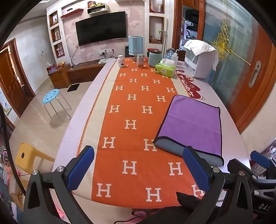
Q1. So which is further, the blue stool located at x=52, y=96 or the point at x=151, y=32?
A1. The point at x=151, y=32, by depth.

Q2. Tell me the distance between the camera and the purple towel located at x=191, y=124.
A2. It's roughly 16.2 in from the lens.

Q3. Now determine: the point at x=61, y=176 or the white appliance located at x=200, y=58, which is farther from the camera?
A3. The white appliance located at x=200, y=58 is more distant.

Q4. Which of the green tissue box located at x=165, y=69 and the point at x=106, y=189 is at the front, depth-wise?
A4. That's the point at x=106, y=189.

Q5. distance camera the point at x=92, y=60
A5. 81.6 in, roughly.

